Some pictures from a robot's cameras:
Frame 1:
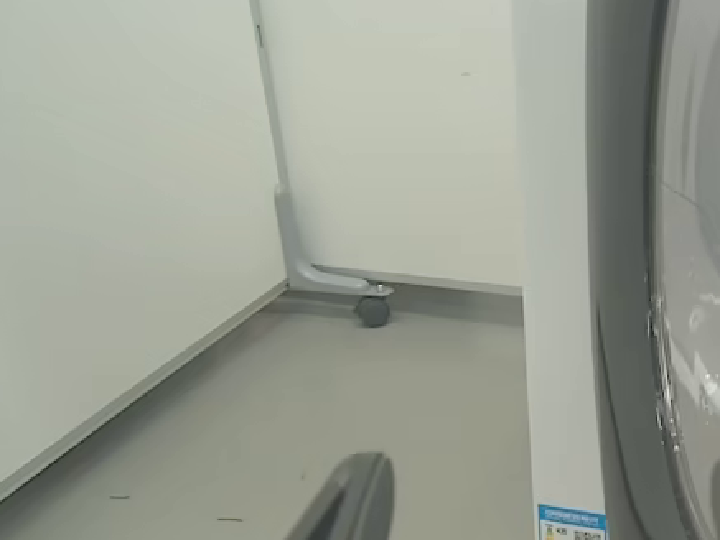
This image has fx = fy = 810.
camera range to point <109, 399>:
1112 mm
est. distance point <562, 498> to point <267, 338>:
816 mm
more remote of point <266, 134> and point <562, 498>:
point <266, 134>
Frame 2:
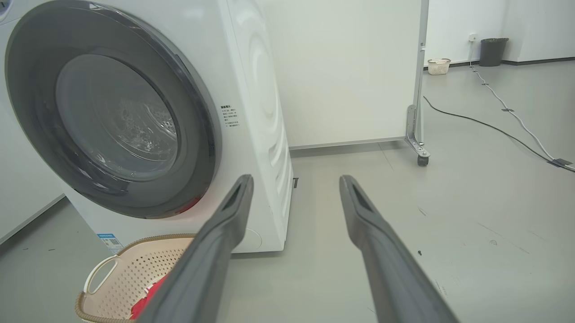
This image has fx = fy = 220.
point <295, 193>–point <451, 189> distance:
550 mm
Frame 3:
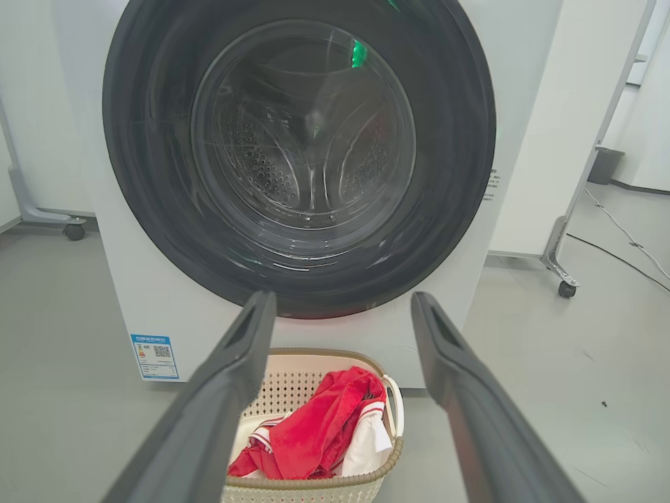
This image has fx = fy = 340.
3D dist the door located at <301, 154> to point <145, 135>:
193 mm
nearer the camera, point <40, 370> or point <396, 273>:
point <396, 273>
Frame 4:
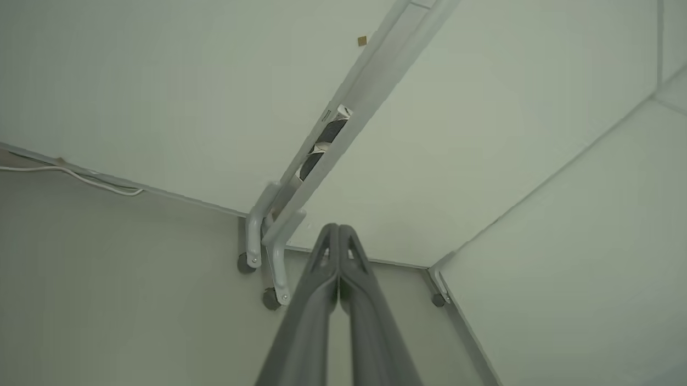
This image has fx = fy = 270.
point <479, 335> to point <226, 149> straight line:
1105 mm
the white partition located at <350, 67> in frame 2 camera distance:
873 mm
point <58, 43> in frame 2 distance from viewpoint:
373 mm
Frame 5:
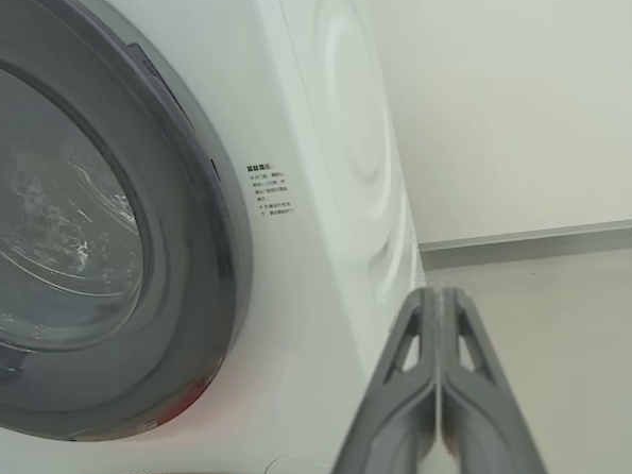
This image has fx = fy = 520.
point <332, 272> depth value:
445 mm
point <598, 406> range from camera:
652 mm
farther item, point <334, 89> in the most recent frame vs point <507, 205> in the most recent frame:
point <507, 205> in the most recent frame
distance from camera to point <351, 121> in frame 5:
542 mm
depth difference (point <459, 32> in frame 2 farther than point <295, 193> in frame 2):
1332 mm
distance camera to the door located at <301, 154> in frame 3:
482 mm
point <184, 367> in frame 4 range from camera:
515 mm
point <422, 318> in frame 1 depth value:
1405 mm
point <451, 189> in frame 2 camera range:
756 mm
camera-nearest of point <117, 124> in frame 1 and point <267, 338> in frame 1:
point <117, 124> in frame 1
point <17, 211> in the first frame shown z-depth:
974 mm
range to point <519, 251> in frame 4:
957 mm
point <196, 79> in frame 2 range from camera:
379 mm
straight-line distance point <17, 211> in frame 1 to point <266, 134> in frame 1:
427 mm
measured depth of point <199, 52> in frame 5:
380 mm
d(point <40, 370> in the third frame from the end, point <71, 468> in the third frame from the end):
252 mm
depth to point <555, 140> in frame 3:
950 mm
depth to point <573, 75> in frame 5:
824 mm
